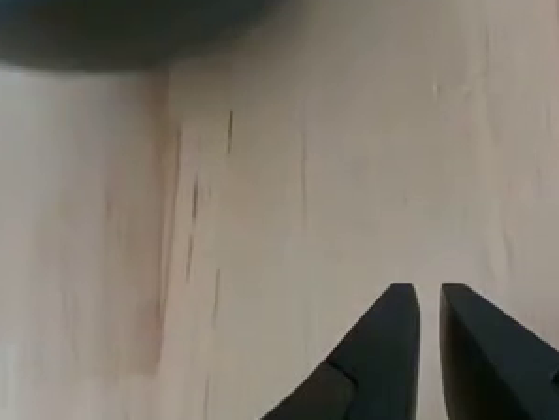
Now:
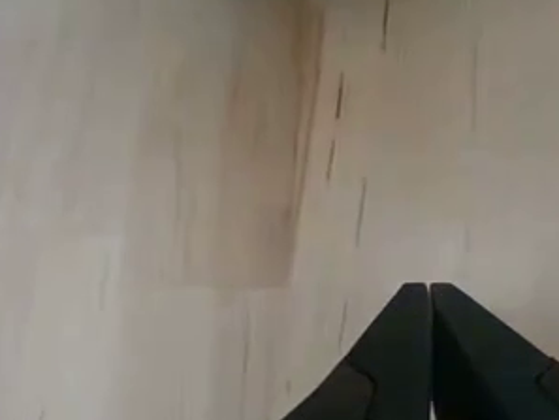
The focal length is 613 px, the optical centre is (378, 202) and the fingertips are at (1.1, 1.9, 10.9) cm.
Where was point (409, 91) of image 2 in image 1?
[252, 189]
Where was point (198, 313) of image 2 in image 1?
[86, 400]
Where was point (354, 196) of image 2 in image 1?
[211, 286]
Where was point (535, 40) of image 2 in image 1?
[352, 135]
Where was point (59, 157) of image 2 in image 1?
out of view
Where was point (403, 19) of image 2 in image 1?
[245, 128]
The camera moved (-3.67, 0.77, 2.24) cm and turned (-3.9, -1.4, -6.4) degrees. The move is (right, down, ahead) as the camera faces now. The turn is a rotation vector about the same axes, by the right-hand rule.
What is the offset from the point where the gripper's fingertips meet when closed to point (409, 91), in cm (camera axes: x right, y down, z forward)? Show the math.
In image 1: (252, 189)
Lens distortion: small
Without the rotation = (252, 189) rotated by (3.9, 1.4, 6.4) degrees = (272, 134)
Disparity in x = 272 - 409 = -137 px
Pixels from centre = 272 - 378 = -106 px
Depth = (focal length · move right - pixels from centre · move ahead) / disparity = (613 · (-3.67) - (-106) · 2.24) / (-137) = (-2249.71 - (-237.44)) / (-137) = -2012.27 / (-137) = 14.7 cm
Right of the camera = (x - centre x) · depth / focal length = (409 - 378) · 14.7 / 613 = 0.7 cm
Down from the camera = (y - centre y) · depth / focal length = (91 - 202) · 14.7 / 613 = -2.7 cm
From the fingertips = (right, down, depth) - fingertips = (0.7, -2.7, 14.7) - (1.1, 1.9, 10.9) = (-0.4, -4.6, 3.8) cm
Between the fingers? no
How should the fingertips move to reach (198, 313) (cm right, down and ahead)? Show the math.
In image 1: (86, 400)
Lens distortion: small
Without the rotation = (86, 400) rotated by (3.9, 1.4, 6.4) degrees = (92, 321)
Disparity in x = 92 - 198 = -106 px
Pixels from centre = 92 - 378 = -286 px
Depth = (focal length · move right - pixels from centre · move ahead) / disparity = (613 · (-3.67) - (-286) · 2.24) / (-106) = (-2249.71 - (-640.64)) / (-106) = -1609.07 / (-106) = 15.2 cm
Right of the camera = (x - centre x) · depth / focal length = (198 - 378) · 15.2 / 613 = -4.5 cm
Down from the camera = (y - centre y) · depth / focal length = (313 - 202) · 15.2 / 613 = 2.8 cm
From the fingertips = (right, down, depth) - fingertips = (-4.5, 2.8, 15.2) - (1.1, 1.9, 10.9) = (-5.6, 0.9, 4.3) cm
Between the fingers? no
